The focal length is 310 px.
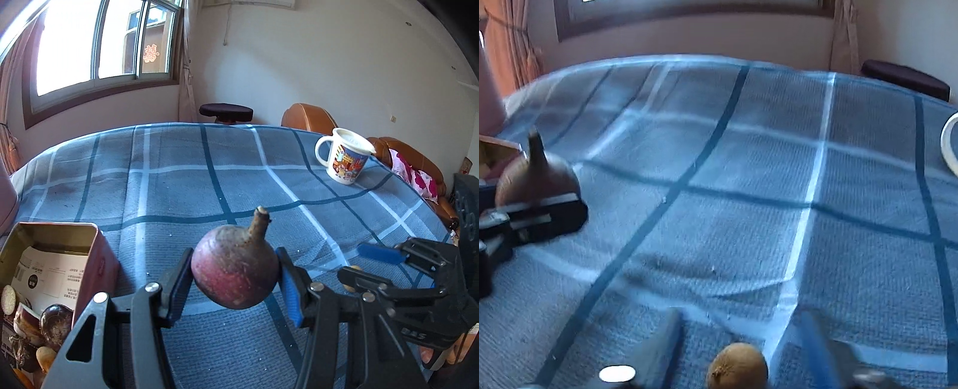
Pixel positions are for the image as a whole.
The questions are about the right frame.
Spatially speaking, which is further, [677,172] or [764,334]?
[677,172]

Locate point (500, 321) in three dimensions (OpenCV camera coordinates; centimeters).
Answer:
(-13.6, 7.1, 14.0)

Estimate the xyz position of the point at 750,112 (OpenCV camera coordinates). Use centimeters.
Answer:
(3.3, -8.9, 32.0)

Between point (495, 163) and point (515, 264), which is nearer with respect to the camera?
point (515, 264)

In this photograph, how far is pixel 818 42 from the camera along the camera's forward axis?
1.901m

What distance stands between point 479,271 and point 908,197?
0.920 feet

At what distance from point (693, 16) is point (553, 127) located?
120.2cm

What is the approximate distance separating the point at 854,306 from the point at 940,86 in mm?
1917

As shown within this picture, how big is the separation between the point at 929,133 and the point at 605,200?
318 mm

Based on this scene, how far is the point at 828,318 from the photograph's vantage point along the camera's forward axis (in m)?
0.138

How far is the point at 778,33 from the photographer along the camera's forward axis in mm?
1662

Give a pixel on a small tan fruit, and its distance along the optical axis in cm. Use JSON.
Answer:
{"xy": [737, 374], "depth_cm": 10.1}

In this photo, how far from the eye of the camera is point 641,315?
0.148 meters

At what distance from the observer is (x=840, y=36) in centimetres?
190.8

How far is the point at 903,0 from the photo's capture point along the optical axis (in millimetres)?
1601

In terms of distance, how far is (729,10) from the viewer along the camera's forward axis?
4.556 ft

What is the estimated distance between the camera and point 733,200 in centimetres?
22.3
